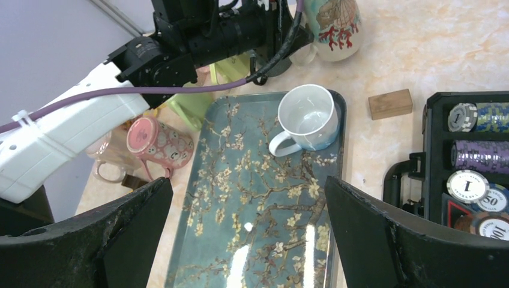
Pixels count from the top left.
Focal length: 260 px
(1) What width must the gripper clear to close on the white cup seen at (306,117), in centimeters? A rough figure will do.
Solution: 9 cm
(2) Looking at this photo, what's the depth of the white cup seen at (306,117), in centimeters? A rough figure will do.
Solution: 48 cm
